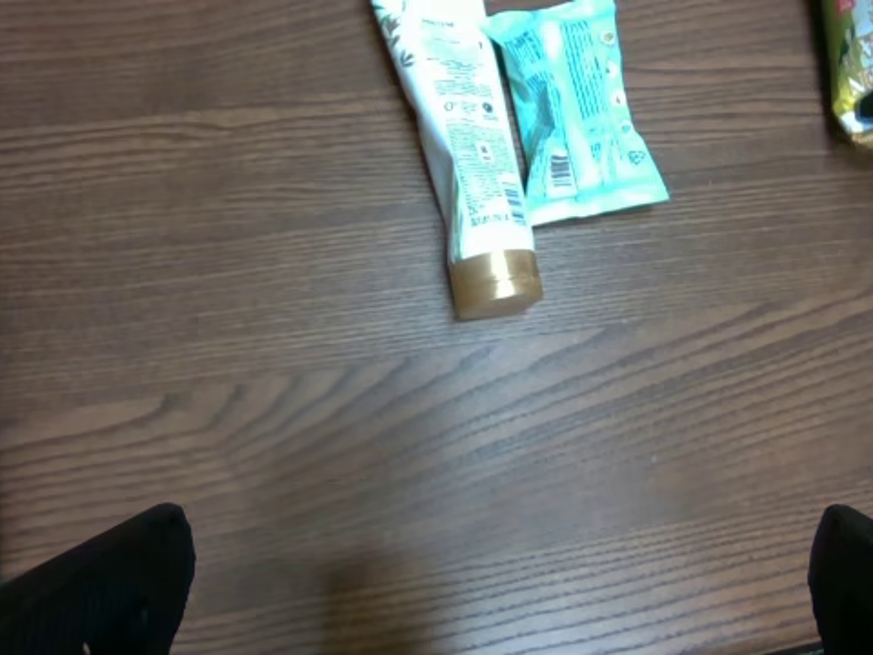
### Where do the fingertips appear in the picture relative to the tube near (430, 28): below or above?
Below

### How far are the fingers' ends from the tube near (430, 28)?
Approximately 31.5 cm

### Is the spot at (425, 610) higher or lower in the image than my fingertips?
Lower

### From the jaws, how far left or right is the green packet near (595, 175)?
Right: 6.0 cm

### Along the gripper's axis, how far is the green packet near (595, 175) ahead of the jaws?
Approximately 27.5 cm

